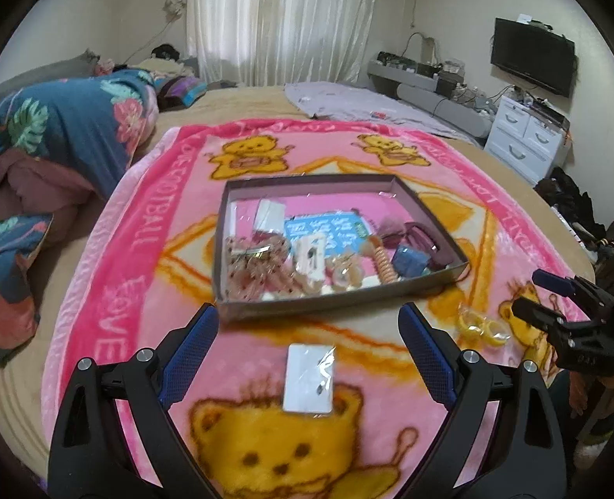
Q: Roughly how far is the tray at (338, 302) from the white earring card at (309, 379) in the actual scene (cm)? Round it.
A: 8 centimetres
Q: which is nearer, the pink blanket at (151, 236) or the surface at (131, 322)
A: the surface at (131, 322)
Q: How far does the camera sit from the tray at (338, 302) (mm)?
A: 233 millimetres
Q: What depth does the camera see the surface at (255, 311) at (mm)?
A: 218 millimetres
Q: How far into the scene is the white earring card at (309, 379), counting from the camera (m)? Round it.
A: 0.18 metres
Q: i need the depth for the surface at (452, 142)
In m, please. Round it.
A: 0.77 metres
